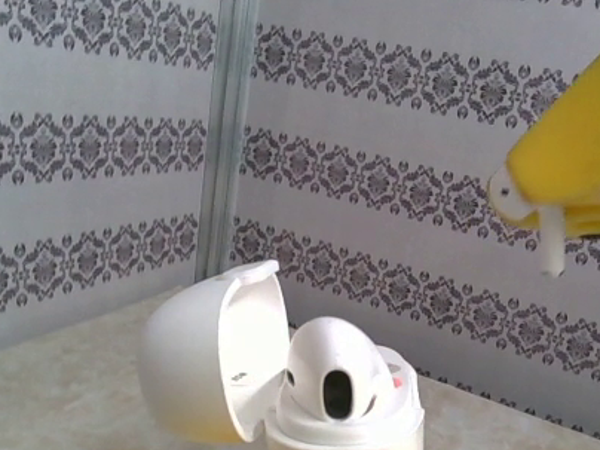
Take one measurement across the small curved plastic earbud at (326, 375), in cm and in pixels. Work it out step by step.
Actual span ≈ 1.2 cm
Edge pixels: (296, 403), (368, 338)
Apparent span = √((368 - 296)² + (403 - 338)²) = 97 px
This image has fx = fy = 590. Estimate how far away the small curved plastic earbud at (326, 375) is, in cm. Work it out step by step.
Depth = focal length · actual span / apparent span = 590 · 1.2 / 97 = 7.3 cm
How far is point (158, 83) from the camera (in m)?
0.713
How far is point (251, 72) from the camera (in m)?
0.802
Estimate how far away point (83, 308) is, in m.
0.710
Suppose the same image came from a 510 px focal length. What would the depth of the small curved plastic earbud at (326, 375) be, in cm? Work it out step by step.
Depth = focal length · actual span / apparent span = 510 · 1.2 / 97 = 6.3 cm
